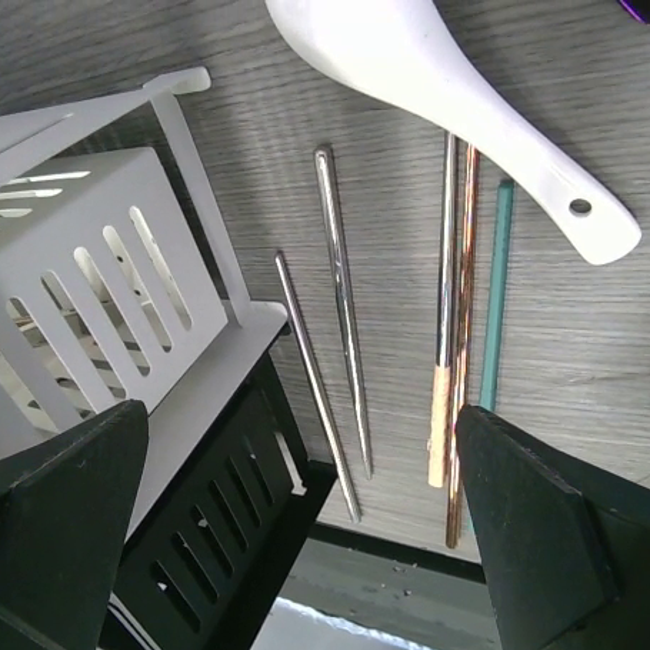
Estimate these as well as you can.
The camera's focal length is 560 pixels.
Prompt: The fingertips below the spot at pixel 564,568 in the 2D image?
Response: No

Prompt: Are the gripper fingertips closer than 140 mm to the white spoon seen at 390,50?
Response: Yes

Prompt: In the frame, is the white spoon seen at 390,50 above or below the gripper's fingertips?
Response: Above

